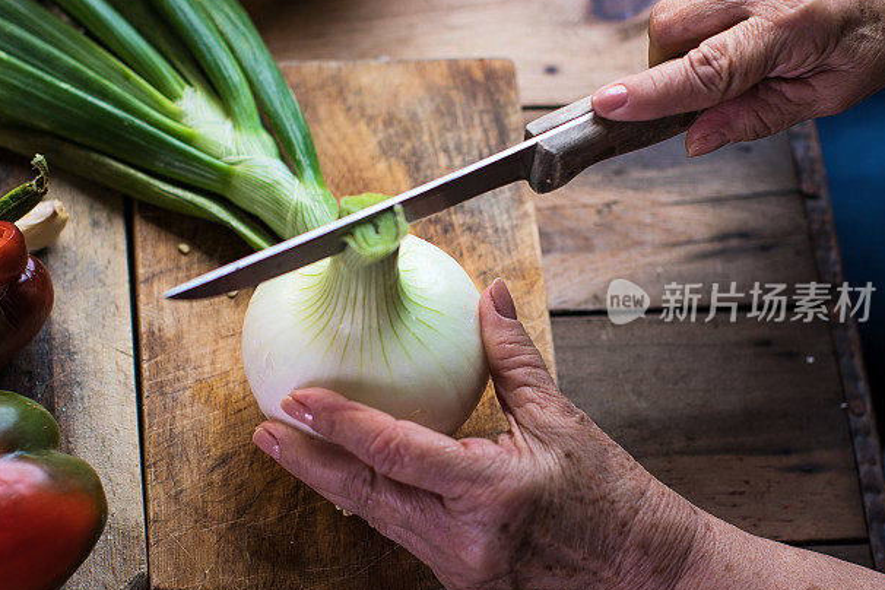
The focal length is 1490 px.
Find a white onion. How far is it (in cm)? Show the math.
Location: (370, 335)
Edges: (244, 329), (478, 338)
Span in the image = √((478 - 244)² + (338 - 329)²) = 234 px
True span ≈ 9.0 cm
Depth = focal length × true span / span in the image = 1490 × 9.0 / 234 = 57.3 cm
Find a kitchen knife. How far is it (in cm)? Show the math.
Location: (501, 168)
Edges: (164, 295), (694, 116)
Span in the image = √((694 - 164)² + (295 - 116)²) = 559 px
True span ≈ 21.7 cm
Depth = focal length × true span / span in the image = 1490 × 21.7 / 559 = 57.8 cm
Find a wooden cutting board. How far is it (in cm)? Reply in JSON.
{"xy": [218, 416], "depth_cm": 63.8}
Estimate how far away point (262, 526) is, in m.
0.62
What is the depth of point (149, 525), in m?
0.62
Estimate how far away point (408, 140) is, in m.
0.70
